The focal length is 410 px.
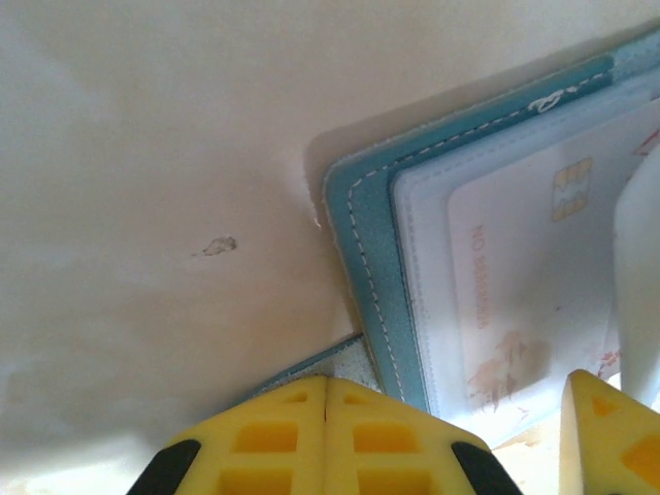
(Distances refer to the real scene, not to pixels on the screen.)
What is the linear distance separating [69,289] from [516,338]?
0.094 meters

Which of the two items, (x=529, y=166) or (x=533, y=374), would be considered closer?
(x=529, y=166)

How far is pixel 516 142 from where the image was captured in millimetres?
71

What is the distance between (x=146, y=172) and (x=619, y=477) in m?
0.094

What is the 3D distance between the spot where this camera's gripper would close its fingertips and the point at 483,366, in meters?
0.039

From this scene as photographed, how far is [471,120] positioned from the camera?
7.0 centimetres

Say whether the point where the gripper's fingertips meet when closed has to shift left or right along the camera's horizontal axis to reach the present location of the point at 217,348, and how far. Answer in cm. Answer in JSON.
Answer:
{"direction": "left", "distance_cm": 2.2}

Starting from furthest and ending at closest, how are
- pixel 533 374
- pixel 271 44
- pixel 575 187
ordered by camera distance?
pixel 533 374
pixel 575 187
pixel 271 44

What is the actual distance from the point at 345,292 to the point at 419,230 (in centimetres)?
2.1

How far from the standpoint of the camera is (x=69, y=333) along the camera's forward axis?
6.8 cm

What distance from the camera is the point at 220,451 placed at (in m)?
0.062

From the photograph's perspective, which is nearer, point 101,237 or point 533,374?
point 101,237

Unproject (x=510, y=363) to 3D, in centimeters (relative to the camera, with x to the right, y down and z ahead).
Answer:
(4.7, 2.8, 10.2)

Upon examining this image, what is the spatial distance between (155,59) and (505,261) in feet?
0.238

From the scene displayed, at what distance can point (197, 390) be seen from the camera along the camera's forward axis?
0.274 feet

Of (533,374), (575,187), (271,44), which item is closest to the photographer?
(271,44)

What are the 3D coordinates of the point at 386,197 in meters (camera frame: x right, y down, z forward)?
(0.011, -0.009, 0.070)

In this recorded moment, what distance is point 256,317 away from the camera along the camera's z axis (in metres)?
0.079

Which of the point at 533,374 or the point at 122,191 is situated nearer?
the point at 122,191

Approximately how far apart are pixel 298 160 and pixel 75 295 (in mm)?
43

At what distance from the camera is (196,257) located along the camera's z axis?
6.9 centimetres

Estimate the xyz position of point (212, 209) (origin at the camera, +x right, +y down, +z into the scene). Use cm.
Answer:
(-1.8, -0.7, 6.6)

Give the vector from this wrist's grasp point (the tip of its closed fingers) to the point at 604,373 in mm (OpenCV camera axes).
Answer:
(87, 4, 31)

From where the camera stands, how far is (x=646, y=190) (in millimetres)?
85

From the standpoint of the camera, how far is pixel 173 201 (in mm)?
64

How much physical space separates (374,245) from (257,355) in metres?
0.034

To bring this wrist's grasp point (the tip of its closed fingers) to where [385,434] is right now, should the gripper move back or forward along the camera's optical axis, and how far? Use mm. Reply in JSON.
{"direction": "back", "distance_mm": 21}
